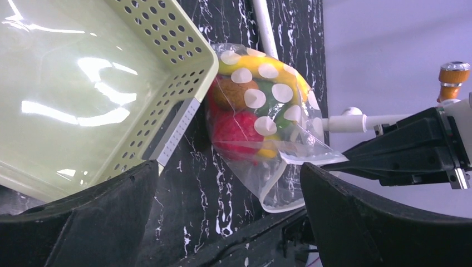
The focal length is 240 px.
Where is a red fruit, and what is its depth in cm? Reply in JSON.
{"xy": [233, 126], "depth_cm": 31.2}
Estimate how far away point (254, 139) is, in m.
0.301
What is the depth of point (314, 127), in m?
0.340
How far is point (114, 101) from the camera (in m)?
0.272
